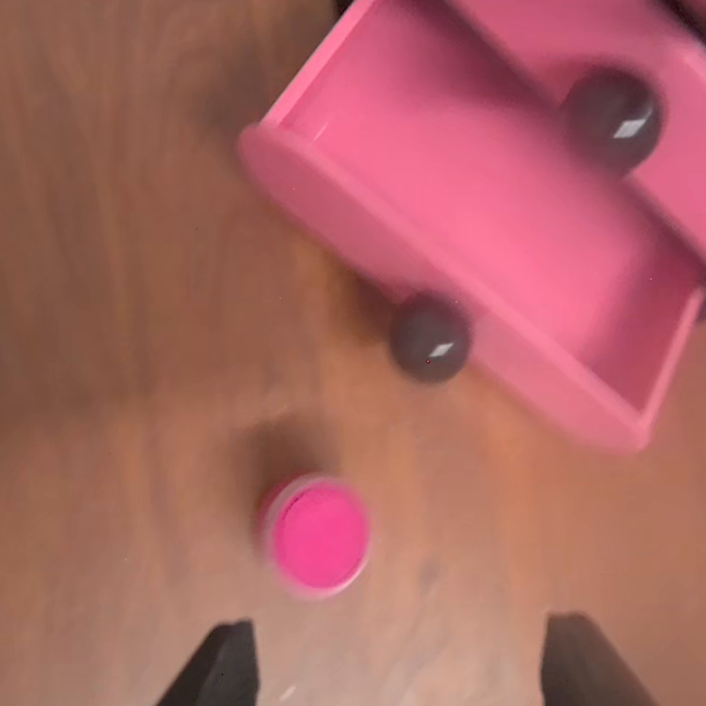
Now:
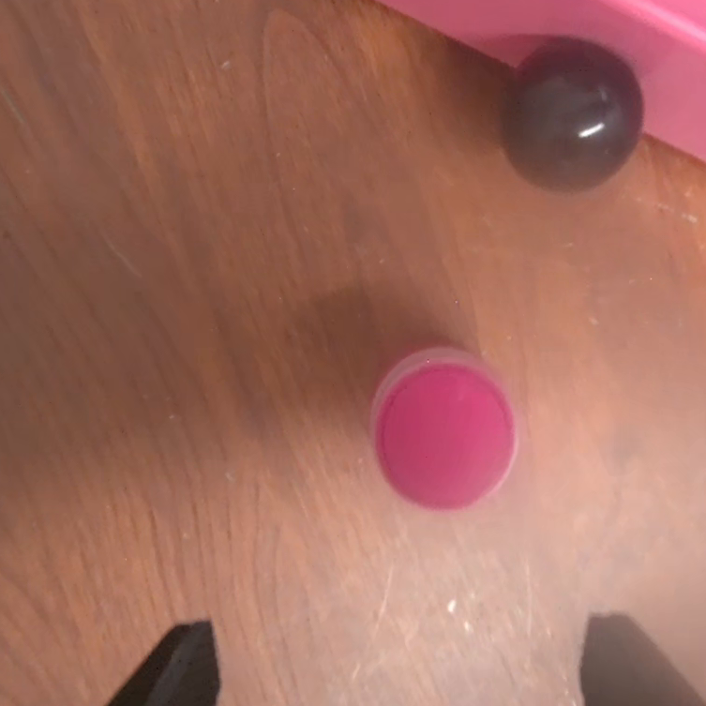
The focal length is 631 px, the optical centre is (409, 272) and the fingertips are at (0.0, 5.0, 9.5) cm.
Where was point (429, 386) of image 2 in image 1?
[319, 498]
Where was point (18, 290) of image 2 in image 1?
out of view
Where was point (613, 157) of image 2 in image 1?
[452, 368]
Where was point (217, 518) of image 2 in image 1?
[107, 599]
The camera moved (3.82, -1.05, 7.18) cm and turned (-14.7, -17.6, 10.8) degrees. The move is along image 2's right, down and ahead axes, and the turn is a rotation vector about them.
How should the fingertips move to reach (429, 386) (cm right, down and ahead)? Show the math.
Match in image 1: (319, 498)
Lens distortion: small
Without the rotation = (319, 498) rotated by (14.7, 17.6, -10.8) degrees = (541, 323)
Shift in x = 541 − 429 = 112 px
Pixels from centre = 541 − 409 = 132 px
Depth = (focal length × move right − pixels from centre × move ahead) / shift = (631 × 3.82 − 132 × 7.18) / 112 = (2410.42 − 947.76) / 112 = 1462.66 / 112 = 13.1 cm
Right of the camera ≈ 0.4 cm
Down from the camera ≈ 2.2 cm
From the fingertips = (right, down, depth) − fingertips = (0.4, 2.2, 13.1) − (0.0, 5.0, 9.5) = (0.4, -2.8, 3.6) cm
Between the fingers? no
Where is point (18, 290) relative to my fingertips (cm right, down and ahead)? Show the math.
Match in image 1: out of view, so can't triangulate
Depth by eye ≈ 16.8 cm
Right of the camera = (x − centre x) × depth / focal length = (18 − 409) × 16.8 / 631 = -10.4 cm
Down from the camera = (y − centre y) × depth / focal length = (290 − 272) × 16.8 / 631 = 0.5 cm
From the fingertips = (right, down, depth) − fingertips = (-10.4, 0.5, 16.8) − (0.0, 5.0, 9.5) = (-10.4, -4.5, 7.3) cm
Between the fingers? no
